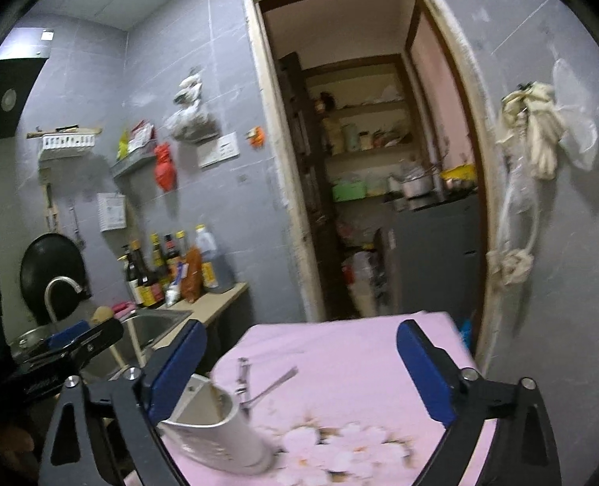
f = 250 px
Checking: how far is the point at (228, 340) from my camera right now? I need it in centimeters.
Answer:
101.2cm
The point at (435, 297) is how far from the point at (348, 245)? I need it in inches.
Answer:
35.9in
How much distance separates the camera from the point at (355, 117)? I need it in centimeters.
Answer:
185.9cm
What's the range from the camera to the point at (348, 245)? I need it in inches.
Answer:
75.3in
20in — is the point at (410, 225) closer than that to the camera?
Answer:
No
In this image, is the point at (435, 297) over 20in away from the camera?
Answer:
Yes
